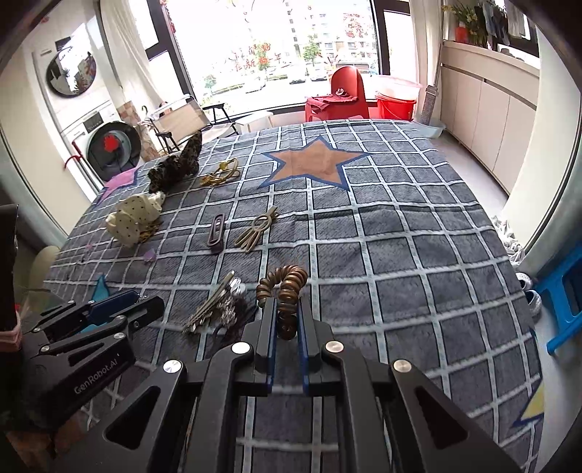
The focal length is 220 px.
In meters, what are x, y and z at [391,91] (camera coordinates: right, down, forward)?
(0.792, -1.167, 1.225)

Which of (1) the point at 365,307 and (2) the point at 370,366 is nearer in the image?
(2) the point at 370,366

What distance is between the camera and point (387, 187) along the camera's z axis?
22.2 cm

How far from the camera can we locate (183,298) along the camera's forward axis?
18.1cm

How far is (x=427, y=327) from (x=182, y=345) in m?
0.18

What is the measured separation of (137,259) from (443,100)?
2123 millimetres

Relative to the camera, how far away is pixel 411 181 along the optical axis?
8.82 inches

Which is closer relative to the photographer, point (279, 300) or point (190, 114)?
point (279, 300)

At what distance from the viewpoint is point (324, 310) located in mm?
152

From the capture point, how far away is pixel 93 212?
1.239 feet

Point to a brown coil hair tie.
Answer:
(287, 280)

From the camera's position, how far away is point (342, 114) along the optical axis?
48.84 inches

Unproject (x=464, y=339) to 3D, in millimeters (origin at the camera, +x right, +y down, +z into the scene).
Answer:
(128, 65, 111)

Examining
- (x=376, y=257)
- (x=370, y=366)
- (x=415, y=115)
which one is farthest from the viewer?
(x=415, y=115)

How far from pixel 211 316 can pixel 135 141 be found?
1919mm

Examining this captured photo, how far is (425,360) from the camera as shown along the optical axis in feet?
0.37

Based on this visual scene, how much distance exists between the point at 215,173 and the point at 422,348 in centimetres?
32.5

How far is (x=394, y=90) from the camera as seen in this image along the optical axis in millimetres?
1210

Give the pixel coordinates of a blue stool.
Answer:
[553,298]
